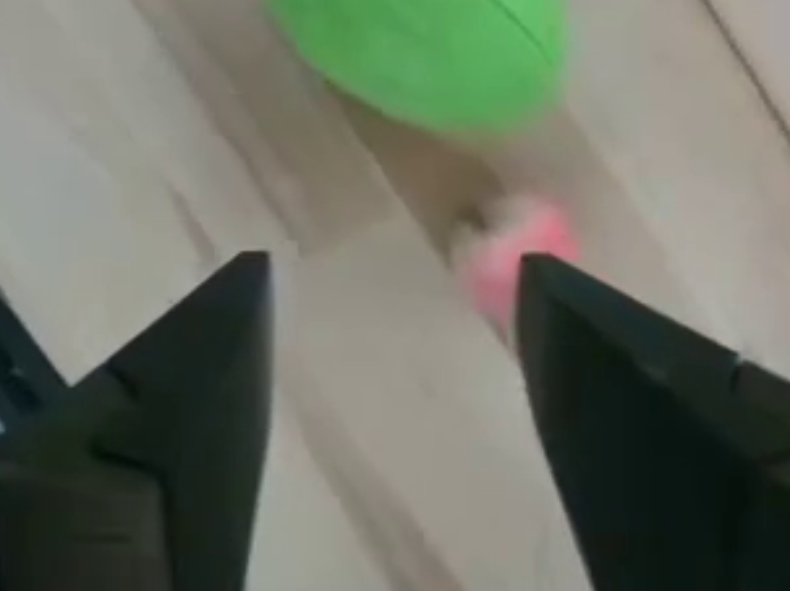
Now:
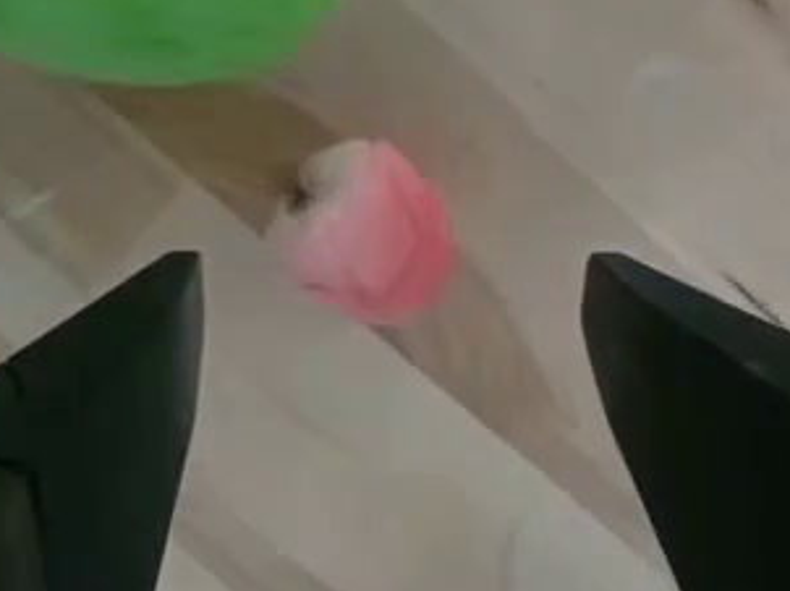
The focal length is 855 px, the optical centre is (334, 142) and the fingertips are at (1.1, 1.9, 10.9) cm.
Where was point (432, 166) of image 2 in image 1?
[576, 224]
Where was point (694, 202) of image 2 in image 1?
[736, 288]
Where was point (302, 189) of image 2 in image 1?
[483, 221]
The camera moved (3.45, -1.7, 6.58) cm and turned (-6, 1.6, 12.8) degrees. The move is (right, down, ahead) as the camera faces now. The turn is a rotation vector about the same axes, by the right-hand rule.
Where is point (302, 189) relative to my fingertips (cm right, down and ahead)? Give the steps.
In image 1: (483, 221)
Lens distortion: small
Corrected for the turn = (483, 221) rotated by (6, -1.6, -12.8) degrees = (462, 100)
Shift in x = 462 - 302 = 160 px
Pixels from centre = 462 - 334 = 128 px
Depth = (focal length · move right - pixels from centre · move ahead) / shift = (855 · 3.45 - 128 · 6.58) / 160 = (2949.75 - 842.24) / 160 = 2107.51 / 160 = 13.2 cm
Right of the camera = (x - centre x) · depth / focal length = (302 - 334) · 13.2 / 855 = -0.5 cm
Down from the camera = (y - centre y) · depth / focal length = (189 - 142) · 13.2 / 855 = 0.7 cm
From the fingertips = (right, down, depth) - fingertips = (-0.5, 0.7, 13.2) - (1.1, 1.9, 10.9) = (-1.6, -1.2, 2.3) cm
If I closed now, would that point be between the fingertips? no
